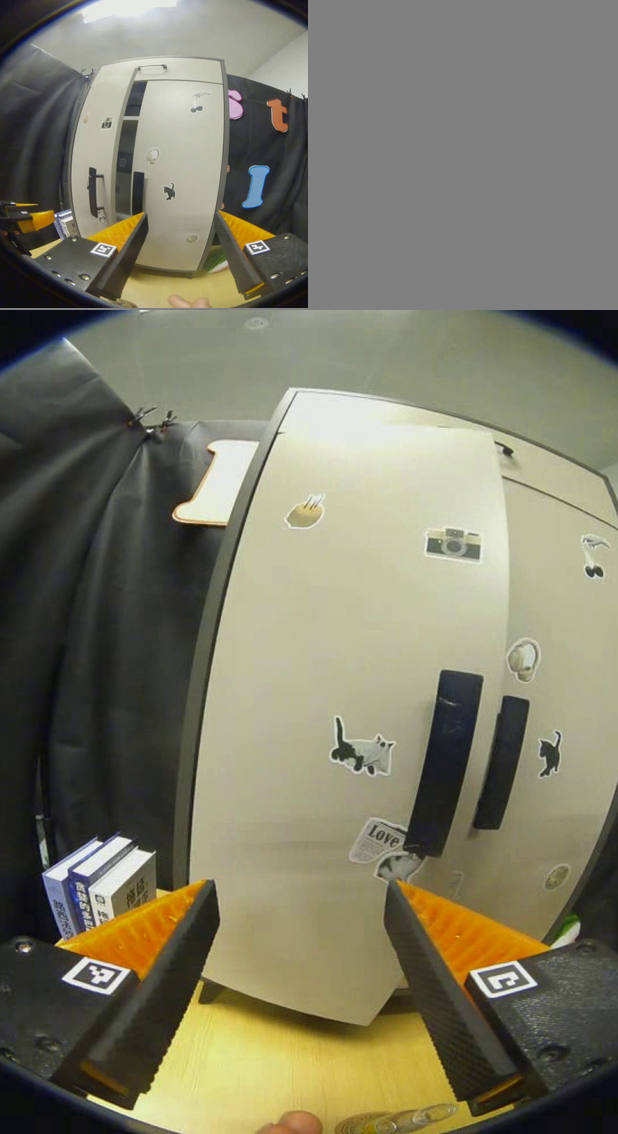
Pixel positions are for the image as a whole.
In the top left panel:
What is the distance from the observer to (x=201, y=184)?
0.34m

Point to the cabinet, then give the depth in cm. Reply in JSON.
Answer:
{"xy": [179, 171], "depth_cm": 35.5}

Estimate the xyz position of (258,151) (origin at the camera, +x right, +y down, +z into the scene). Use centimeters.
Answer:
(60.4, -2.3, 63.1)

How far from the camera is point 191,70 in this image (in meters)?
0.40

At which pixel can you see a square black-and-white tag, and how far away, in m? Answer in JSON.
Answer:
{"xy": [258, 247], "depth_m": 0.048}

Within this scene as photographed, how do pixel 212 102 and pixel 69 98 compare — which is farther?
pixel 69 98

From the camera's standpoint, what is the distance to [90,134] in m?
0.40

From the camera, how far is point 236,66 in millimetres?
1363

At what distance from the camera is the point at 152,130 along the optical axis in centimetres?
38.9

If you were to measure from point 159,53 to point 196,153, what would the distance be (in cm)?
187.8

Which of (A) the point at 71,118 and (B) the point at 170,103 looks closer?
(B) the point at 170,103

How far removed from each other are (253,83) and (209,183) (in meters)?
0.92

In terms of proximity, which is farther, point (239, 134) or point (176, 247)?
point (239, 134)

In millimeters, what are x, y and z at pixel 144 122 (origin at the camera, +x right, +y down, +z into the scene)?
(-30, -108, 402)

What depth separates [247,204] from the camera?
64.1 cm

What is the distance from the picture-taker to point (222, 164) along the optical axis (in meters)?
0.33

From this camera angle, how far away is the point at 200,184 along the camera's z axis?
0.34 m

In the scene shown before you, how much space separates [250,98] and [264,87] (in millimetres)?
211

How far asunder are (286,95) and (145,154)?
1105 mm
